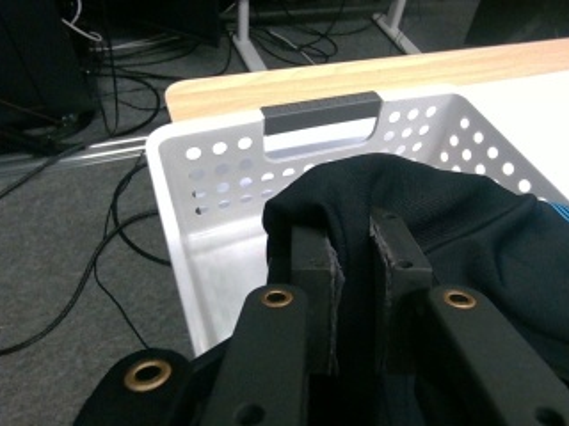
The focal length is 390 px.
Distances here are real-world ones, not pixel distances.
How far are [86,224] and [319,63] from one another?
1089 millimetres

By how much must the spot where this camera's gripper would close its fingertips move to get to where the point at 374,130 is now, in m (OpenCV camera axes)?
(0.045, -0.064, 0.148)

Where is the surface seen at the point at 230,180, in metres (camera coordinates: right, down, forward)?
(-0.033, -0.021, 0.245)

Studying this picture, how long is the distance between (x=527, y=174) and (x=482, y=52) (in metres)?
0.363

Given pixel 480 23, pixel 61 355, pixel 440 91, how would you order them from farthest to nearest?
pixel 480 23 → pixel 61 355 → pixel 440 91

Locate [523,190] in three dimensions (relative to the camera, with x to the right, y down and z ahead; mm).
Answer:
(145, -13, 224)

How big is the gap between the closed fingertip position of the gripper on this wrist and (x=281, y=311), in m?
0.050

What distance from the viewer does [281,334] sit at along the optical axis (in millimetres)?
62

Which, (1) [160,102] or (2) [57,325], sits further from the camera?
(1) [160,102]

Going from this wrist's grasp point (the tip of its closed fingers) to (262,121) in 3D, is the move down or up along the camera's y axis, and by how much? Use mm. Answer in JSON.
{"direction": "up", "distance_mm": 60}

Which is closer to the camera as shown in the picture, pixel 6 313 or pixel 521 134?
pixel 521 134

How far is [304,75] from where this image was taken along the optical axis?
1.413ft

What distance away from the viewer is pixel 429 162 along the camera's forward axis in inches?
11.66

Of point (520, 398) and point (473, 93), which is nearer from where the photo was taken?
point (520, 398)

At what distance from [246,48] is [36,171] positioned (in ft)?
2.892

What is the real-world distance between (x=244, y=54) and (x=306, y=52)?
27.9 cm

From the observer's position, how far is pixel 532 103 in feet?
1.323

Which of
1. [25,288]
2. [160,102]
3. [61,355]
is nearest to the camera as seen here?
[61,355]

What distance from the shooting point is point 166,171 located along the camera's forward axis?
0.704ft

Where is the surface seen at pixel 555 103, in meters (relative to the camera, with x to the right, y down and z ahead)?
(0.302, -0.122, 0.408)

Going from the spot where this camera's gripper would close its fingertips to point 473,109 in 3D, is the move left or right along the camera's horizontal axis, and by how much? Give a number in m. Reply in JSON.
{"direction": "right", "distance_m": 0.109}

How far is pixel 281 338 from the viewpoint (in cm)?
6.1

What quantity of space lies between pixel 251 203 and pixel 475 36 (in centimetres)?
164.2

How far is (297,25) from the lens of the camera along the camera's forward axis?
1.775m

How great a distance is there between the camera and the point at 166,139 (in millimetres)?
204

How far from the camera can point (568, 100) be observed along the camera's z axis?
415mm

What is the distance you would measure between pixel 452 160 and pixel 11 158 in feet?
4.164
